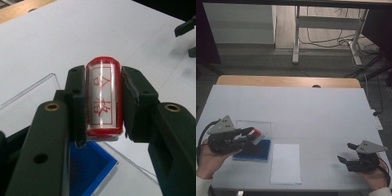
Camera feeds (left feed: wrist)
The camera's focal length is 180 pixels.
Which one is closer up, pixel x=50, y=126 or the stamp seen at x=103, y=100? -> pixel x=50, y=126
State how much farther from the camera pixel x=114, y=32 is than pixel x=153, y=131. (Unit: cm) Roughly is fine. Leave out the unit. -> 36
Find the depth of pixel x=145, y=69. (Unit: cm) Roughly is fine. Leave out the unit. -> 37
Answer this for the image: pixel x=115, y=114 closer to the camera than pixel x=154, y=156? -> No
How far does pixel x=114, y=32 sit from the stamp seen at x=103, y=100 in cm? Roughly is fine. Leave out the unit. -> 38
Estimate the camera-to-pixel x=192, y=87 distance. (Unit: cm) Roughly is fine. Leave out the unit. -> 36
